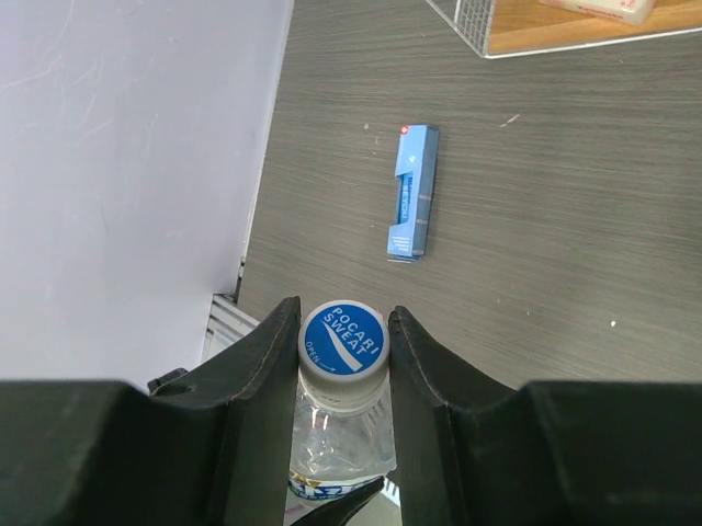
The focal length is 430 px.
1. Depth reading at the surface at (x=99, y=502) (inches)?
1.5in
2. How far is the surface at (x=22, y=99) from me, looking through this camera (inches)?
21.6in
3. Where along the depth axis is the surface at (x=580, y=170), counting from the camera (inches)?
17.0in
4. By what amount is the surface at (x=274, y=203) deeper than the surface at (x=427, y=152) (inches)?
8.6in
